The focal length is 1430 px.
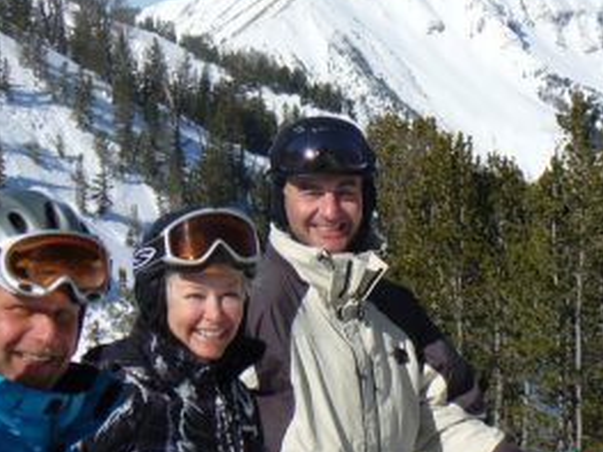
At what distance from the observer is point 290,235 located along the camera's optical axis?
172 inches

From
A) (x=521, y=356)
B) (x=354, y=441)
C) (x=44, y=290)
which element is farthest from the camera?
(x=521, y=356)

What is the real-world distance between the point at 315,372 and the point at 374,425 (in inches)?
10.0

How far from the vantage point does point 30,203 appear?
2.90 meters

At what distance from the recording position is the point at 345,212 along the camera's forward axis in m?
4.33

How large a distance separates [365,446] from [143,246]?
3.06 feet

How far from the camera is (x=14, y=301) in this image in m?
2.75

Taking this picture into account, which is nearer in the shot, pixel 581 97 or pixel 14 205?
pixel 14 205

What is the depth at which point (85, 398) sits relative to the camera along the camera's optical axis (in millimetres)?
2775

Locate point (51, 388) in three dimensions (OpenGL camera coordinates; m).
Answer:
(-0.48, -0.31, -2.75)

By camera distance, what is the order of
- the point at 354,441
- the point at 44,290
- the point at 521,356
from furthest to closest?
1. the point at 521,356
2. the point at 354,441
3. the point at 44,290

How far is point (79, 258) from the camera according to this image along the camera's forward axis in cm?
284

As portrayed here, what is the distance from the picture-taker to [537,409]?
107 ft

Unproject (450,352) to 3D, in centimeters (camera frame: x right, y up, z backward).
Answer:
(46, -39, -445)

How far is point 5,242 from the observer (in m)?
2.78

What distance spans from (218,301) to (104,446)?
46 cm

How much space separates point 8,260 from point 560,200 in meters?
30.8

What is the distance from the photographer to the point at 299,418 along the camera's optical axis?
3911 mm

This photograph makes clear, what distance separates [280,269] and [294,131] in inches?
19.8

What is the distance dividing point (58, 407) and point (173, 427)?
0.58 meters

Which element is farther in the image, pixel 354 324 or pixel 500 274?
pixel 500 274

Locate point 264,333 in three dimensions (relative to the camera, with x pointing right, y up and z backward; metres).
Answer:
(-0.10, -0.30, -3.97)

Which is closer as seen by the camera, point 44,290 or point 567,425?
point 44,290
